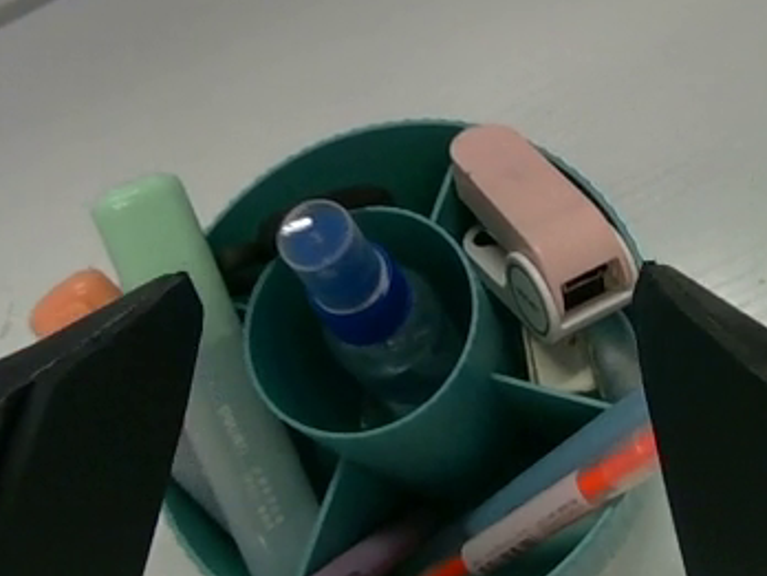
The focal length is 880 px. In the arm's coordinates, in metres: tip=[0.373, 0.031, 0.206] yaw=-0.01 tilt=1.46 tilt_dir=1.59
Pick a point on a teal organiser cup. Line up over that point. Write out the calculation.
Teal organiser cup: at (488, 424)
Where the gripper would land: (569, 519)
Gap right in the image ≈ -0.009 m
Gap up in the image ≈ 0.008 m
Image right, in the arm's axes = (cos(yaw), sin(yaw)) = (cos(-0.01), sin(-0.01)) = (1.000, -0.010)
Image up, in the arm's axes = (-sin(yaw), cos(yaw)) = (0.010, 1.000)
Move = gap right × image right + gap up × image up = -0.009 × (1.000, -0.010) + 0.008 × (0.010, 1.000) = (-0.009, 0.008) m
Goal = tip + move = (0.373, 0.031) + (-0.009, 0.008) = (0.364, 0.039) m
Distance to move = √((-0.009)² + 0.008²) = 0.012 m
Lined up before the move (within 0.02 m)? 0.012 < 0.02, so yes
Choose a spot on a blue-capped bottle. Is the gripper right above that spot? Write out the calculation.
Blue-capped bottle: at (393, 338)
Where the gripper would land: (569, 519)
Gap right in the image ≈ -0.024 m
Gap up in the image ≈ 0.020 m
Image right, in the arm's axes = (cos(yaw), sin(yaw)) = (cos(-0.01), sin(-0.01)) = (1.000, -0.010)
Image up, in the arm's axes = (-sin(yaw), cos(yaw)) = (0.010, 1.000)
Move = gap right × image right + gap up × image up = -0.024 × (1.000, -0.010) + 0.020 × (0.010, 1.000) = (-0.024, 0.020) m
Goal = tip + move = (0.373, 0.031) + (-0.024, 0.020) = (0.349, 0.051) m
Distance to move = √((-0.024)² + 0.020²) = 0.031 m
Lined up (within 0.02 m)? 0.031 ≥ 0.02, so no
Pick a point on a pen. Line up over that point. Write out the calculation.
Pen: at (620, 471)
Where the gripper would land: (569, 519)
Gap right in the image ≈ 0.026 m
Gap up in the image ≈ -0.013 m (measured parallel to the ground, though from here the point appears above the landing spot)
Image right, in the arm's axes = (cos(yaw), sin(yaw)) = (cos(-0.01), sin(-0.01)) = (1.000, -0.010)
Image up, in the arm's axes = (-sin(yaw), cos(yaw)) = (0.010, 1.000)
Move = gap right × image right + gap up × image up = 0.026 × (1.000, -0.010) + (-0.013) × (0.010, 1.000) = (0.026, -0.013) m
Goal = tip + move = (0.373, 0.031) + (0.026, -0.013) = (0.399, 0.018) m
Distance to move = √(0.026² + (-0.013)²) = 0.029 m
Lined up before the move (within 0.02 m)? 0.029 ≥ 0.02, so no
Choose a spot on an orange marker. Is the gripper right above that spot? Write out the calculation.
Orange marker: at (84, 292)
Where the gripper would land: (569, 519)
Gap right in the image ≈ -0.101 m
Gap up in the image ≈ 0.033 m
Image right, in the arm's axes = (cos(yaw), sin(yaw)) = (cos(-0.01), sin(-0.01)) = (1.000, -0.010)
Image up, in the arm's axes = (-sin(yaw), cos(yaw)) = (0.010, 1.000)
Move = gap right × image right + gap up × image up = -0.101 × (1.000, -0.010) + 0.033 × (0.010, 1.000) = (-0.101, 0.034) m
Goal = tip + move = (0.373, 0.031) + (-0.101, 0.034) = (0.272, 0.065) m
Distance to move = √((-0.101)² + 0.034²) = 0.107 m
Lined up (within 0.02 m)? 0.107 ≥ 0.02, so no
